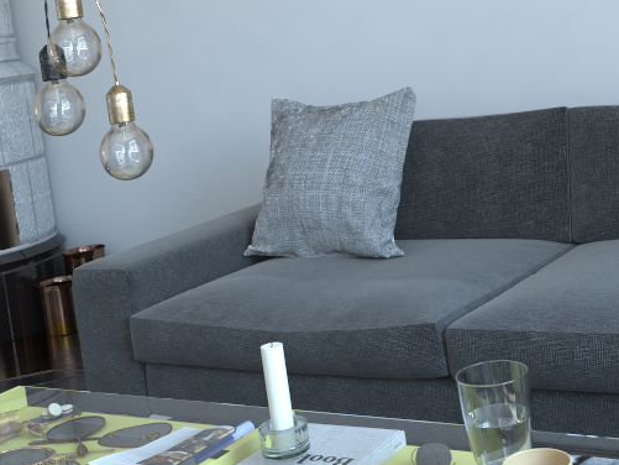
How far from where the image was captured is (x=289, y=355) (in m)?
2.66

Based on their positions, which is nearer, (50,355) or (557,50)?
(557,50)

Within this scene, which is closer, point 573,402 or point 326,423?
point 573,402

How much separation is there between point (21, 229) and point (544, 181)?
2.34 metres

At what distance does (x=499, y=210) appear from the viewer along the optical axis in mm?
3076

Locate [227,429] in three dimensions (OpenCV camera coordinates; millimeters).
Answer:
(-760, 1839, 10938)

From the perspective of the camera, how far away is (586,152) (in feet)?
9.64

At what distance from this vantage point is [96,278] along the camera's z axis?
10.00ft

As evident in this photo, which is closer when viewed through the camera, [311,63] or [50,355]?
[311,63]

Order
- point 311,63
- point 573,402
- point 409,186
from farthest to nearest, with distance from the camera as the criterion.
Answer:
point 311,63 → point 409,186 → point 573,402

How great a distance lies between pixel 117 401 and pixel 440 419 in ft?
29.4

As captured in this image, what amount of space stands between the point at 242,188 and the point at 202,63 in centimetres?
51

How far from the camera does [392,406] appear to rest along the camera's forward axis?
8.39ft

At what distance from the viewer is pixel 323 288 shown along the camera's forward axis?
2.85m

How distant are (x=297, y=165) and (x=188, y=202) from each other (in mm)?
1291

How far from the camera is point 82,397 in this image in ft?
36.8

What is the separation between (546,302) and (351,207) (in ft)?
2.72

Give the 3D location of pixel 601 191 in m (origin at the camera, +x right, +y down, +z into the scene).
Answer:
(0.78, -0.11, 2.90)

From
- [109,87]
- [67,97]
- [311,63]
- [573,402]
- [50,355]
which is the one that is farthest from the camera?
[109,87]

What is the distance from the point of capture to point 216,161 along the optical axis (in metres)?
4.26

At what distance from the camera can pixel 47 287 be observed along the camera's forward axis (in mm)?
4401

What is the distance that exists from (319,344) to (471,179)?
789 millimetres

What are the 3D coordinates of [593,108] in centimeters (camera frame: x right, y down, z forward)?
(78, -33, 294)
